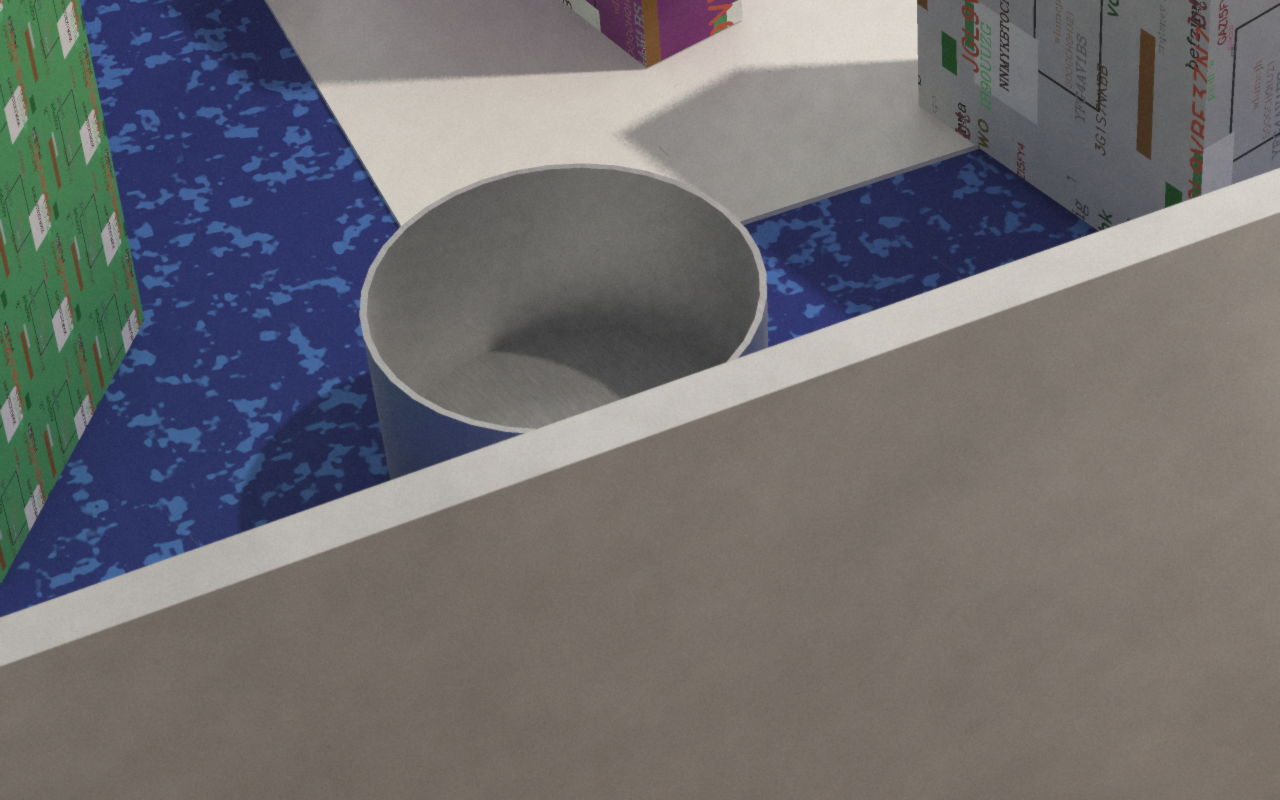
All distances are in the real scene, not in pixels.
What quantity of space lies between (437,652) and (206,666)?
81mm

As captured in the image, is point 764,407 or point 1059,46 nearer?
point 764,407

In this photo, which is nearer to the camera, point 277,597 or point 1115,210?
point 277,597

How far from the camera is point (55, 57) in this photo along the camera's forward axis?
5.206 feet

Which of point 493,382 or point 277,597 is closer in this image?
point 277,597

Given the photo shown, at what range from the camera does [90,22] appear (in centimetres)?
189.5

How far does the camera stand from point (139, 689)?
1.19 m

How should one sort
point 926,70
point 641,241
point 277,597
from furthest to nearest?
point 926,70 > point 641,241 > point 277,597

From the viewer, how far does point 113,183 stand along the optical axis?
166.8 cm

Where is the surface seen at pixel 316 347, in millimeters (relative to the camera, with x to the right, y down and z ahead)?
(-145, -24, 1706)

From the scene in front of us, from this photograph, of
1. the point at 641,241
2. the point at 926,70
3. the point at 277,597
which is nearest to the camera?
the point at 277,597

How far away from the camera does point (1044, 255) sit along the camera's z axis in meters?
1.27

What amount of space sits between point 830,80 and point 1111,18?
213 millimetres

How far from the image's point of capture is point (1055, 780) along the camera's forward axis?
1.42 meters

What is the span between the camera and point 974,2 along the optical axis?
171.9 centimetres

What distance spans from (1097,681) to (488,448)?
294 mm

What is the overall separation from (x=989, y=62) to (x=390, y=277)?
0.31 meters

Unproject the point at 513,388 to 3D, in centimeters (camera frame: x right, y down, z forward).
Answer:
(-5.6, -0.5, 167.2)

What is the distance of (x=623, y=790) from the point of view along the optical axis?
1320 millimetres

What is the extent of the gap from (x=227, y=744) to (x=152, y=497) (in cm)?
43.2

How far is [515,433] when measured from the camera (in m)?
1.52

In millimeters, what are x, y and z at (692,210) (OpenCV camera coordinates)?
(22, -81, 1627)

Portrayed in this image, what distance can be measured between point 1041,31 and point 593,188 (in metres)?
0.21
